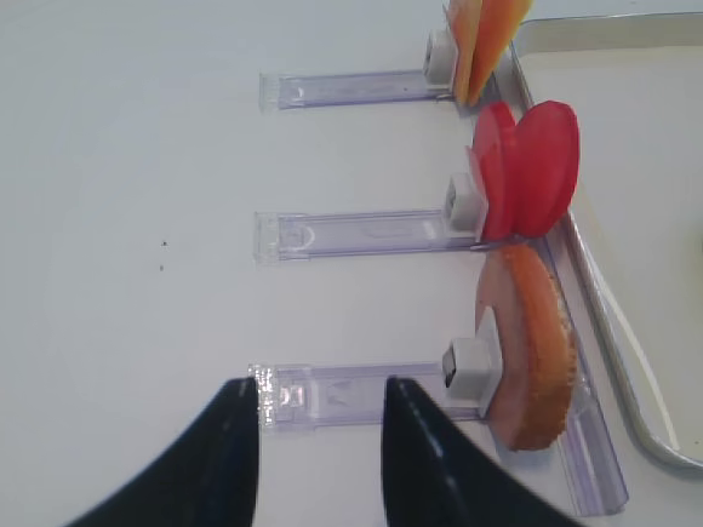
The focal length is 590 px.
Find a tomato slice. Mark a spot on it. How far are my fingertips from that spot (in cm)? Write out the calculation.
Where the fingertips would meet: pixel (321, 400), depth ≈ 12.1 cm
Tomato slice: pixel (548, 130), depth ≈ 33.1 cm
Forward = object depth − fingertip depth = 33.1 − 12.1 = 21.0 cm
Right of the fingertips ≈ 12.8 cm
Down from the fingertips ≈ -10.2 cm
Total distance = √(forward² + right² + down²) = √(21.0² + 12.8² + (-10.2)²) = 26.6 cm
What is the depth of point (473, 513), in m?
0.072
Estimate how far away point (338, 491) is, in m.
0.298
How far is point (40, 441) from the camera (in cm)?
32.2
